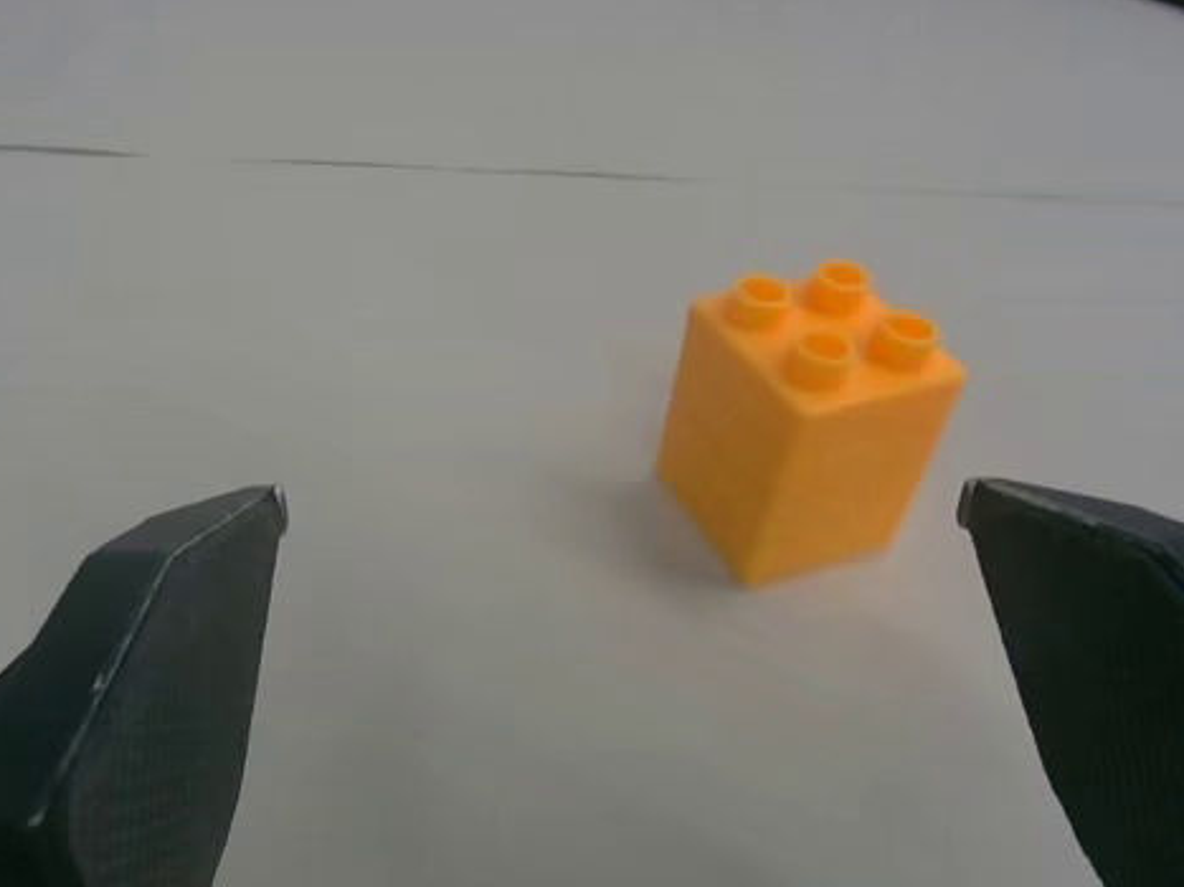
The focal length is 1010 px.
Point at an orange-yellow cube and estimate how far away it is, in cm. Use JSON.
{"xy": [812, 421], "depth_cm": 13.6}
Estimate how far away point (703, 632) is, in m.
0.149
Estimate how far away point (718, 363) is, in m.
0.149
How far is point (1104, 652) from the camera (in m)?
0.077
